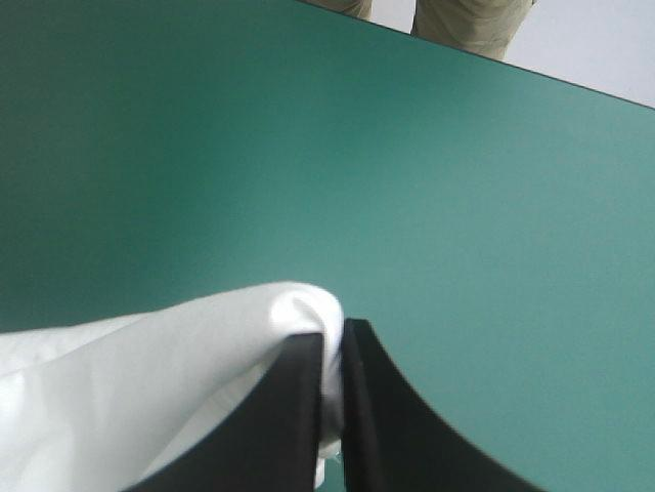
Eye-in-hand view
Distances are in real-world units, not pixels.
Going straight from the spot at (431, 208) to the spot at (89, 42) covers 11.0 inches.
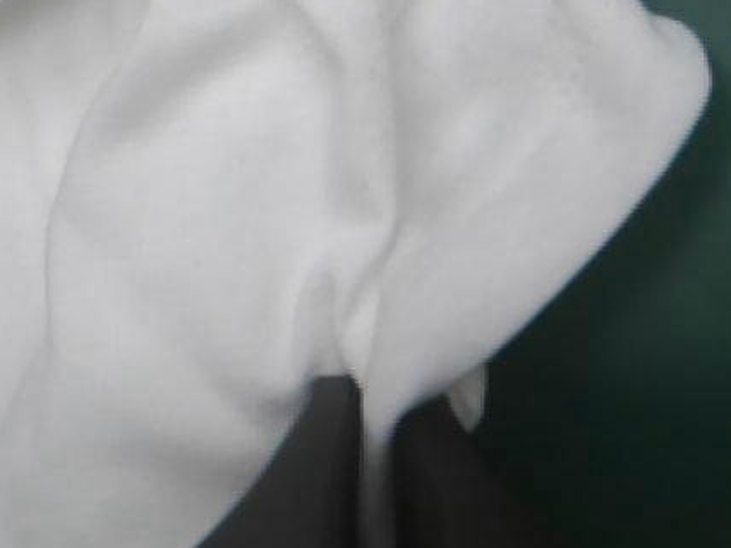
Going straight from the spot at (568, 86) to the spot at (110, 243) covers 3.2 inches.
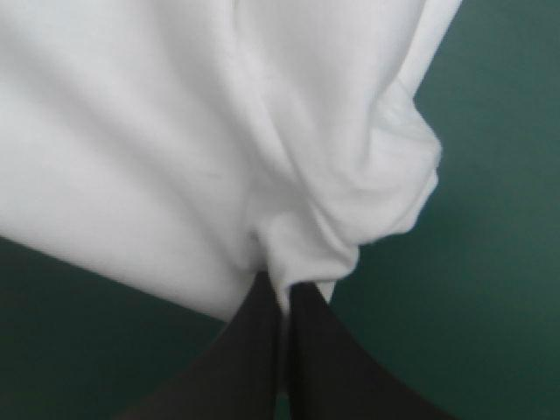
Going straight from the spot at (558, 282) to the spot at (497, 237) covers 1.1 inches.
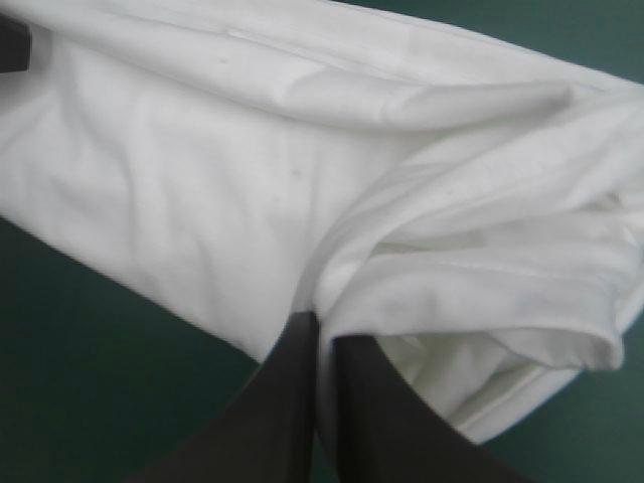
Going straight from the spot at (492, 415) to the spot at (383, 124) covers 4.6 inches.
